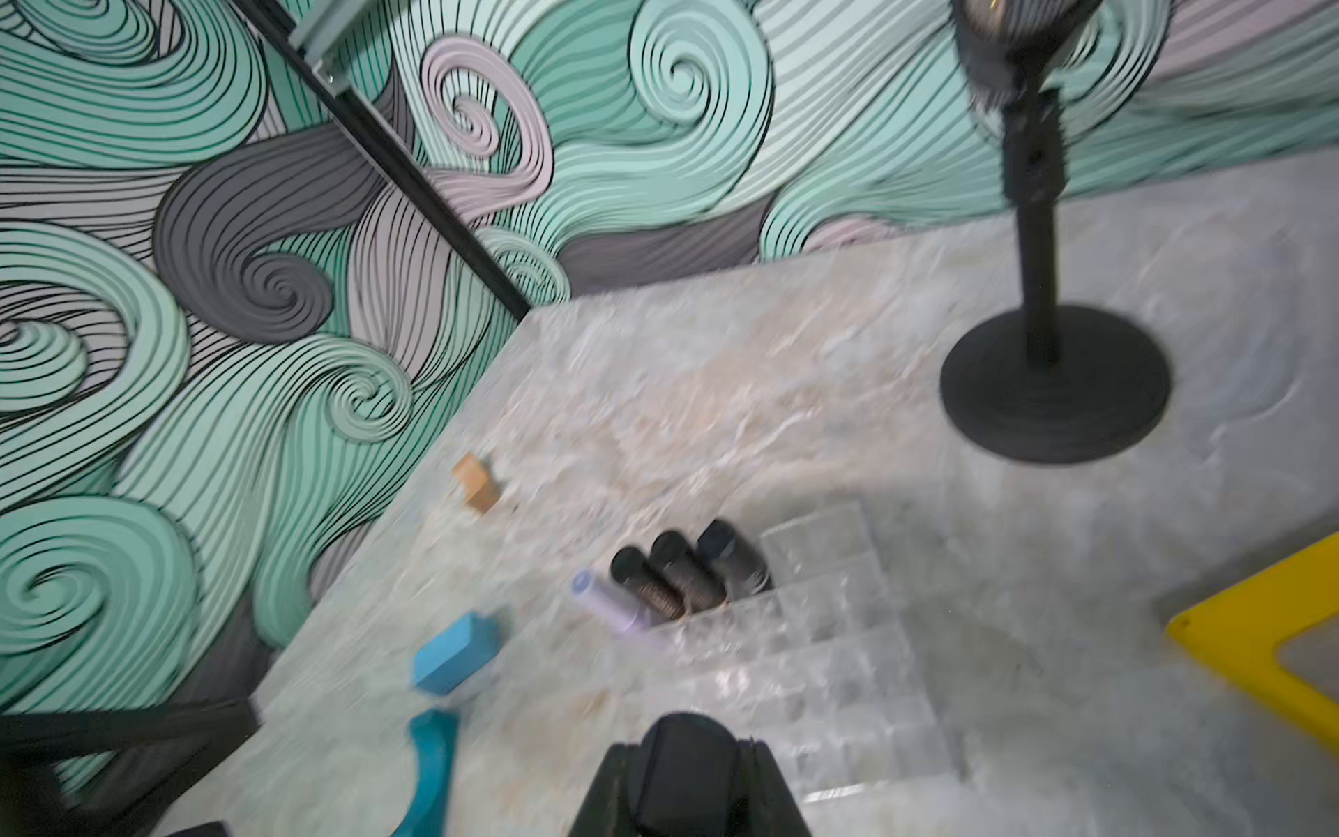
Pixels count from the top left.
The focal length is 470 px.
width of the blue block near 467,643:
3.7 cm
